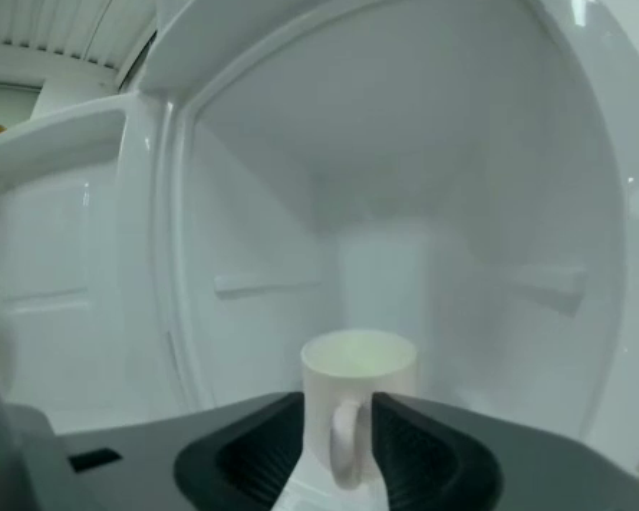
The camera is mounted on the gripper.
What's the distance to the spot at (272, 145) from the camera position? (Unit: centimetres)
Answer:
22.0 cm
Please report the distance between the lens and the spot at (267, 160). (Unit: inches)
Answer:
8.5 in
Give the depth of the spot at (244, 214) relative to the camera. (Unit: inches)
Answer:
7.5 in
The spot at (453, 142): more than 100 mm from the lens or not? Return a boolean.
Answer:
true
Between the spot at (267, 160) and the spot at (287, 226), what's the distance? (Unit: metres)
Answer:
0.071 m
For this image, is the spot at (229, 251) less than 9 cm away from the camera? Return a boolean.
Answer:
false
